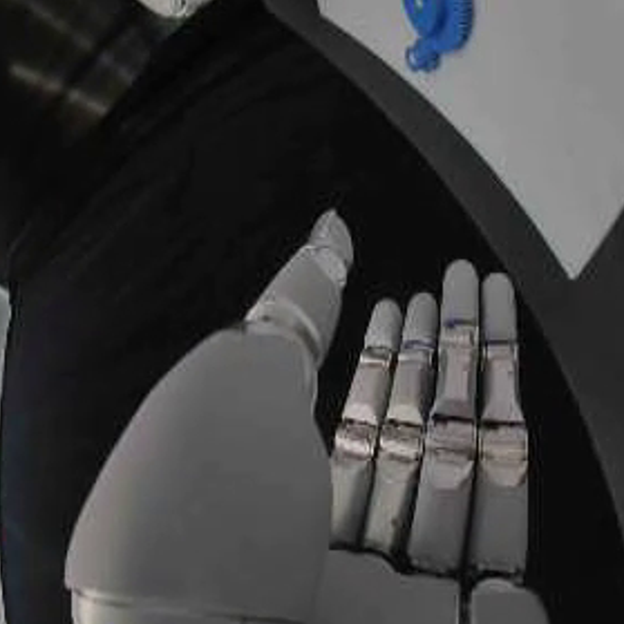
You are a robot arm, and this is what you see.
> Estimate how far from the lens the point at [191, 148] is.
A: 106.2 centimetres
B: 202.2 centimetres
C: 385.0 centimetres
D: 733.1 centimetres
A
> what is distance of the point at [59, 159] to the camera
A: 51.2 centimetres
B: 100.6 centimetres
B
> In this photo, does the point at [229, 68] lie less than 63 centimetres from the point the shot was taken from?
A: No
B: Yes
A
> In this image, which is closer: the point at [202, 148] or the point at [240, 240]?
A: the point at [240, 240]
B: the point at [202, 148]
A
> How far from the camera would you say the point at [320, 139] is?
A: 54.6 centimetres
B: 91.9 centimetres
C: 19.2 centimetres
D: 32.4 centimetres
B
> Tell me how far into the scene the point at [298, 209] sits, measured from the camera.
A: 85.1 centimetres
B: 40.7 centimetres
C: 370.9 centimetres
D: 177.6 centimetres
A
